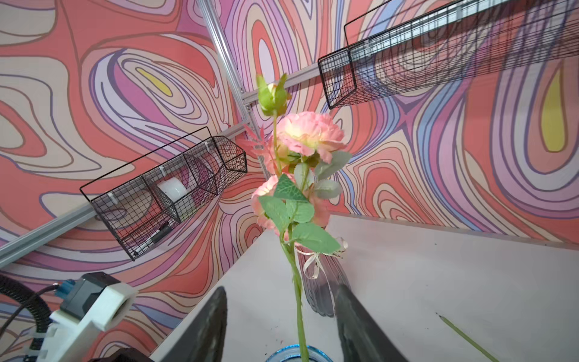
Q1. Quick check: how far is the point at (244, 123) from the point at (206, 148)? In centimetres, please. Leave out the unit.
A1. 18.6

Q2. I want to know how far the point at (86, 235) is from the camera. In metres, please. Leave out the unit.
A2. 0.488

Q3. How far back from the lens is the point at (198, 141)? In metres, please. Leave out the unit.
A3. 0.678

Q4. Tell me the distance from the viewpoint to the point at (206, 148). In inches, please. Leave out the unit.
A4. 26.5

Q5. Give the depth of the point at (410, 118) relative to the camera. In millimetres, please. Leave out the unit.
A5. 495

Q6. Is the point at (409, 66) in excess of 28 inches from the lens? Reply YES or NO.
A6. NO

